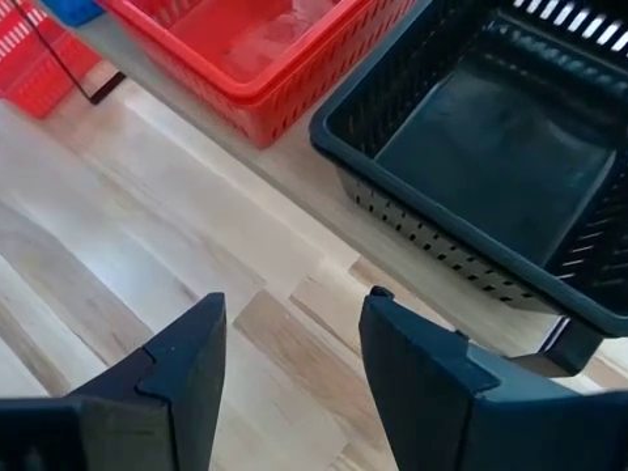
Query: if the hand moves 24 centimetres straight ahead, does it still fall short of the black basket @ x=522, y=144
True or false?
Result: false
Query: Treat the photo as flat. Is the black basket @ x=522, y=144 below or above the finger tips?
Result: above
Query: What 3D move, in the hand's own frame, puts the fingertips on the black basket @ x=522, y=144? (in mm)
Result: right by 110, up by 28 and forward by 97
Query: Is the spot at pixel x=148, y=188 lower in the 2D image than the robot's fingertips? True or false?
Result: false
